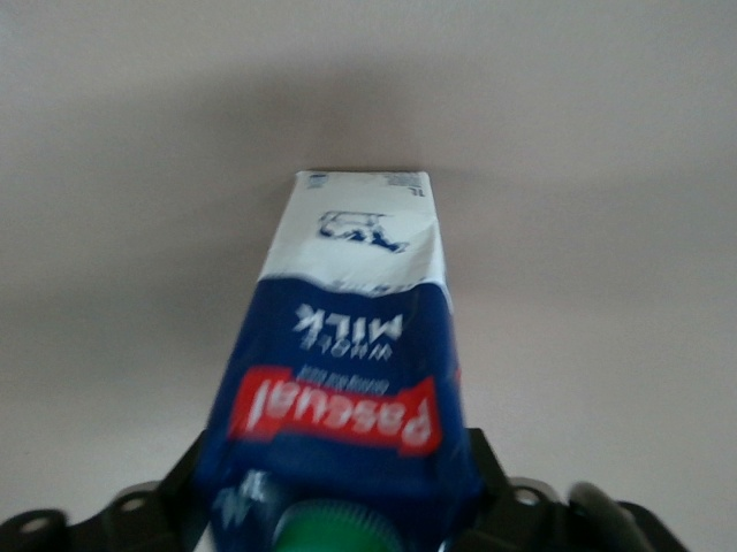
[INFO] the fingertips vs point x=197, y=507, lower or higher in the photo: higher
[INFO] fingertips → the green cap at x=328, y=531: 7 centimetres
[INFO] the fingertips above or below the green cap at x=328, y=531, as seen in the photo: above
